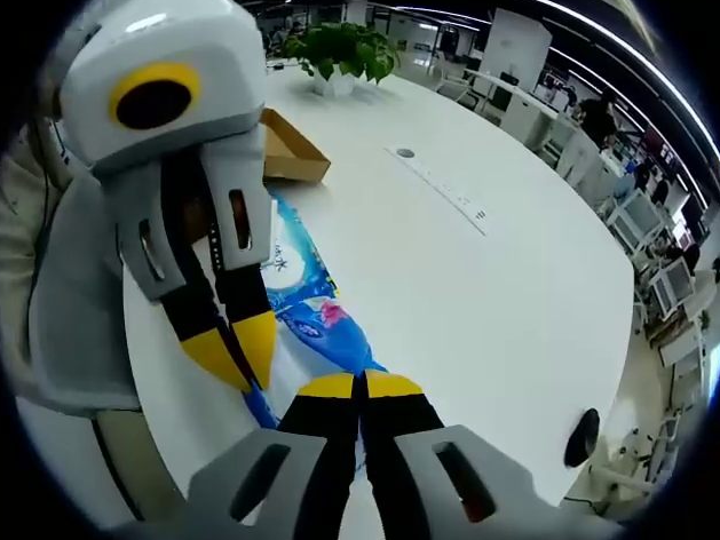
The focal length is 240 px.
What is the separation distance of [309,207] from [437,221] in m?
0.204

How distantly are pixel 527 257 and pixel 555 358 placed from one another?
18.3 centimetres

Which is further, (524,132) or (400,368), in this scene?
(524,132)

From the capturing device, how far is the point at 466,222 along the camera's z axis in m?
0.376

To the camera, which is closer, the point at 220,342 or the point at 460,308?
the point at 220,342

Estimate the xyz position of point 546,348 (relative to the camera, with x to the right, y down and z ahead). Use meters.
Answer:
(0.277, 0.118, 0.265)

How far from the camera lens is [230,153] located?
82 millimetres

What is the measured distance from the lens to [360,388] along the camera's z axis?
101mm

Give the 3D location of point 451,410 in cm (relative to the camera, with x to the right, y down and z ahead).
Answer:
(10.1, 15.6, 22.2)

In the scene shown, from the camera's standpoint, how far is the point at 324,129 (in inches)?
19.89

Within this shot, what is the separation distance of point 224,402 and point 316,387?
19.4 cm

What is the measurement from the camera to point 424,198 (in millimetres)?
395

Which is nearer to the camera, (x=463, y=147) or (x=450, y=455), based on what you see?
(x=450, y=455)

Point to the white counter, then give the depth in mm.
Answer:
(473, 303), 295 mm

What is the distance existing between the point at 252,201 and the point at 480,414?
29.9 centimetres

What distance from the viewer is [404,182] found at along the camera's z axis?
414 mm

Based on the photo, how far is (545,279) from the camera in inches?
13.08

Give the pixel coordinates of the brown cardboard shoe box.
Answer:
(287, 155)

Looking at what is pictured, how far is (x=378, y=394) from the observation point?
0.083 metres
